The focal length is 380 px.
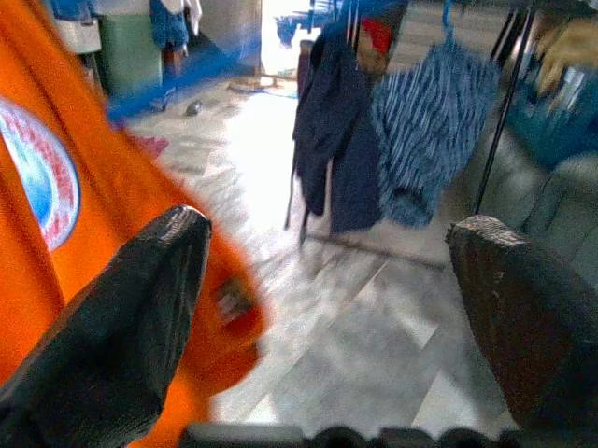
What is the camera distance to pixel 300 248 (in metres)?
1.310

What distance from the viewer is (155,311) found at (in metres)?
0.068

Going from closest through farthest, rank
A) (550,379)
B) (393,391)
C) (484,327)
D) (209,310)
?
(550,379)
(484,327)
(209,310)
(393,391)

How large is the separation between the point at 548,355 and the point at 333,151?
669 mm

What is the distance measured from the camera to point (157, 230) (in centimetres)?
8.0

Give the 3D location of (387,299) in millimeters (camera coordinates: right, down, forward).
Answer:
(268, 243, 1144)

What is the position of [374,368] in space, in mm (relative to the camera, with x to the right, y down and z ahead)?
(188, 372, 938)

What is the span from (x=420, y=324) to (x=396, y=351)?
0.133m

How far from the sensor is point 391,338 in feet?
3.347

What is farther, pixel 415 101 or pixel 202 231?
pixel 415 101

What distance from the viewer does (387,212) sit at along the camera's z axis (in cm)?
75.6

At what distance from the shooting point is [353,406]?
853mm

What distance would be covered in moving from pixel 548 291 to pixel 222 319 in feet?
0.682

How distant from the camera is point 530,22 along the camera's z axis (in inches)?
44.68

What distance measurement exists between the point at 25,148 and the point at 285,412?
2.683 feet

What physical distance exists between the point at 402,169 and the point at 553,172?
449 mm

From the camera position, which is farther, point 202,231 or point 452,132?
point 452,132

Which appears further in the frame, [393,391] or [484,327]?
[393,391]

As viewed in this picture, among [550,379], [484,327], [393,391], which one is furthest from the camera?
[393,391]

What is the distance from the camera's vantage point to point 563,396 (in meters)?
0.062

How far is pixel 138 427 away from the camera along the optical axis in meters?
0.067

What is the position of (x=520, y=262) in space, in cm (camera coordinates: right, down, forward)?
(4.3, 0.9, 7.3)

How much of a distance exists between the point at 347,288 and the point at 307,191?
16.86 inches
